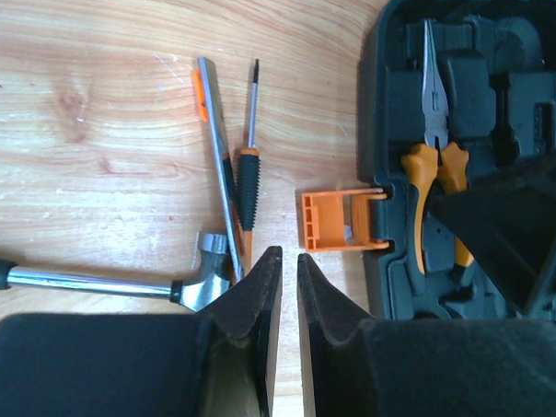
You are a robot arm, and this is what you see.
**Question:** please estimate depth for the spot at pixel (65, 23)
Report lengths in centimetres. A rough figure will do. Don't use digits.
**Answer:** eighteen centimetres

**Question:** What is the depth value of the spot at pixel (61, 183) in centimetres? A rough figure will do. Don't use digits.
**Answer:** nineteen centimetres

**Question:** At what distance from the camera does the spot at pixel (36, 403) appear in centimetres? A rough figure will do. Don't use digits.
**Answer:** three centimetres

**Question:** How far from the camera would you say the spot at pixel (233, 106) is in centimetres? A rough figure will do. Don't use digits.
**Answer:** twenty-one centimetres

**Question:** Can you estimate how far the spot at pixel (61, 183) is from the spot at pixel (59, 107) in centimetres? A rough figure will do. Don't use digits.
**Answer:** four centimetres

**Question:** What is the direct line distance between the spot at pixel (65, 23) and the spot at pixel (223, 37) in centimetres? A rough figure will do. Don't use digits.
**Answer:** eight centimetres

